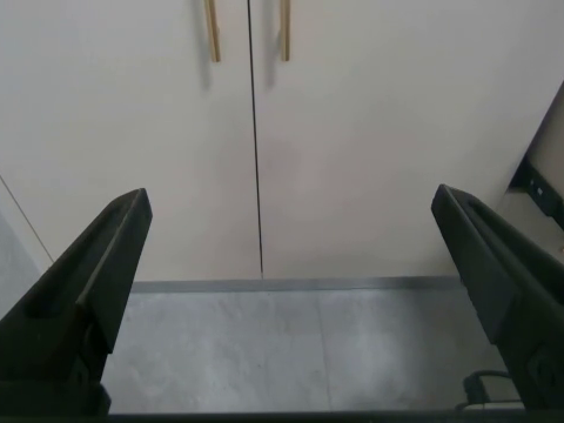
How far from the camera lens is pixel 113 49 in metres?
0.497

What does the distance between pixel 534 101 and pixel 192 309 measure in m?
0.712

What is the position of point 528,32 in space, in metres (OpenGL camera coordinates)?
(0.291, 0.213, -0.465)

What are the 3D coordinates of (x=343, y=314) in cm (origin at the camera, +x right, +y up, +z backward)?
(13.2, -22.1, -83.0)

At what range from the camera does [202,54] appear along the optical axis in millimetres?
503

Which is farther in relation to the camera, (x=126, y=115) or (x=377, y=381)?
(x=377, y=381)

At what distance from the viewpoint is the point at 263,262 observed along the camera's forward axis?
77.5cm

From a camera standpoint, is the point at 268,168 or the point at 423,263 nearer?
the point at 268,168

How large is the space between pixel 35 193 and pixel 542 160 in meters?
0.852

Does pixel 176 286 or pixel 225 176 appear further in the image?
pixel 176 286

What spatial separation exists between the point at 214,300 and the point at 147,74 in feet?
1.653

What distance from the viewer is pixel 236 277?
805mm

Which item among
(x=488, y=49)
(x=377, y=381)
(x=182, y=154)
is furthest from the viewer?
(x=377, y=381)

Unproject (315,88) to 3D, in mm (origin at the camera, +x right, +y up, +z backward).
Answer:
(45, 167, -526)

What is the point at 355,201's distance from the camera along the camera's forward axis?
0.651 m

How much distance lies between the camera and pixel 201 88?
20.97 inches

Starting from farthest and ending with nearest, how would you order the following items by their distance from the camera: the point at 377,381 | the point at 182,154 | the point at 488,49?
the point at 377,381 → the point at 182,154 → the point at 488,49

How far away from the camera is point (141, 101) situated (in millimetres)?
545

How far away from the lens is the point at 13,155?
61.6 centimetres

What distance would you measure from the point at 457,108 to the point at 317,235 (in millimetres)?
307

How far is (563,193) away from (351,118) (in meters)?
0.336

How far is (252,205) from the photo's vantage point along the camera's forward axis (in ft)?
2.210

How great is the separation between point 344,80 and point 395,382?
568 millimetres
